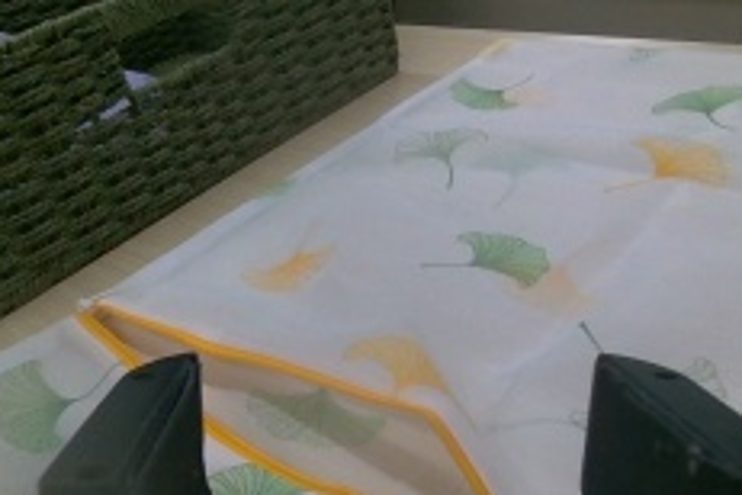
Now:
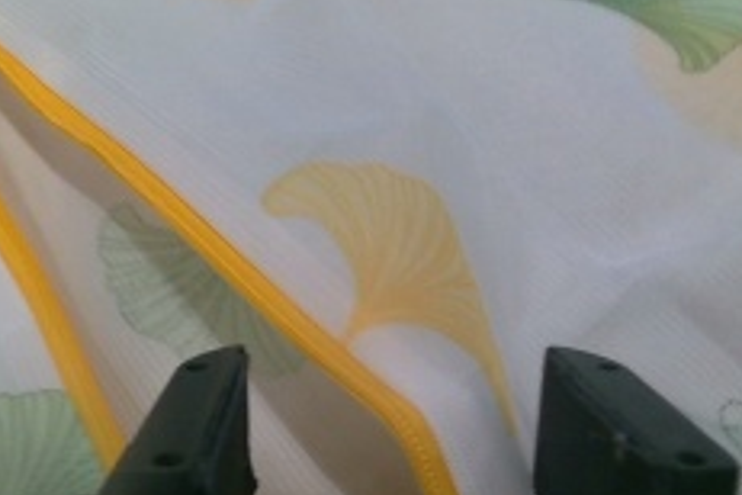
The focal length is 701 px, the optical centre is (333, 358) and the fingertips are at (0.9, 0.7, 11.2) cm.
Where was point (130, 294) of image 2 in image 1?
[272, 425]
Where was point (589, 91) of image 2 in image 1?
[476, 307]
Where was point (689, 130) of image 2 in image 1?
[528, 314]
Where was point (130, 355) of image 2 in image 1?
[280, 449]
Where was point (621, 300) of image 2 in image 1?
[515, 389]
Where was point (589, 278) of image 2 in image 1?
[495, 377]
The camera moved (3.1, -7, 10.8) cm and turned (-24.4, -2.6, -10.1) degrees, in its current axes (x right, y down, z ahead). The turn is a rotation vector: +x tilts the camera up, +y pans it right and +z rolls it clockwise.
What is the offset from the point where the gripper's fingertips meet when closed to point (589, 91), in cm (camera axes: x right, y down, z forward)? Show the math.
In image 1: (476, 307)
Lens distortion: small
With the camera's turn undone = (476, 307) rotated by (24.4, 2.6, 10.1) degrees = (567, 11)
Parallax in y = 11 − 91 = -80 px
Pixels from centre = 11 − 358 = -347 px
Depth = (focal length × move down − pixels from centre × move ahead) / parallax = (701 × (-7) − (-347) × 10.8) / (-80) = (-4907 − (-3747.6)) / (-80) = -1159.4 / (-80) = 14.5 cm
Right of the camera = (x − centre x) × depth / focal length = (589 − 333) × 14.5 / 701 = 5.3 cm
Down from the camera = (y − centre y) × depth / focal length = (91 − 358) × 14.5 / 701 = -5.5 cm
From the fingertips = (right, down, depth) − fingertips = (5.3, -5.5, 14.5) − (0.9, 0.7, 11.2) = (4.4, -6.2, 3.3) cm
Between the fingers? no
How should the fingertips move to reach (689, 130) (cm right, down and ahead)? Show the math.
In image 1: (528, 314)
Lens distortion: small
With the camera's turn undone = (528, 314) rotated by (24.4, 2.6, 10.1) degrees = (623, 30)
Parallax in y = 30 − 130 = -100 px
Pixels from centre = 30 − 358 = -328 px
Depth = (focal length × move down − pixels from centre × move ahead) / parallax = (701 × (-7) − (-328) × 10.8) / (-100) = (-4907 − (-3542.4)) / (-100) = -1364.6 / (-100) = 13.6 cm
Right of the camera = (x − centre x) × depth / focal length = (689 − 333) × 13.6 / 701 = 6.9 cm
Down from the camera = (y − centre y) × depth / focal length = (130 − 358) × 13.6 / 701 = -4.4 cm
From the fingertips = (right, down, depth) − fingertips = (6.9, -4.4, 13.6) − (0.9, 0.7, 11.2) = (6.0, -5.1, 2.4) cm
Between the fingers? no
